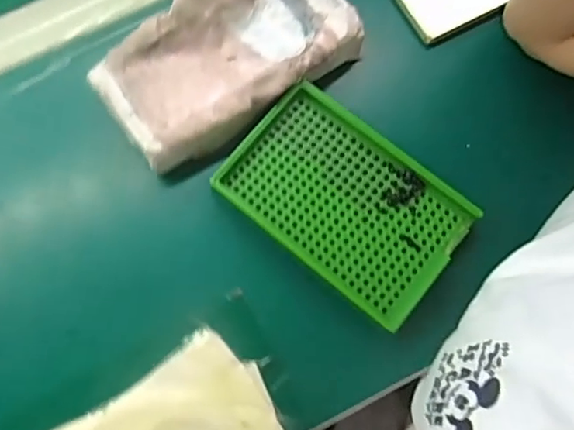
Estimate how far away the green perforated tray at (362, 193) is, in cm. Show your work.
Edges: (252, 128), (439, 277)
True span: about 14.8 cm
Span in the image = sqrt((439 - 252)^2 + (277 - 128)^2) = 239 px
Focal length: about 550 px
Distance = focal length * true span / span in the image = 550 * 14.8 / 239 = 34.1 cm
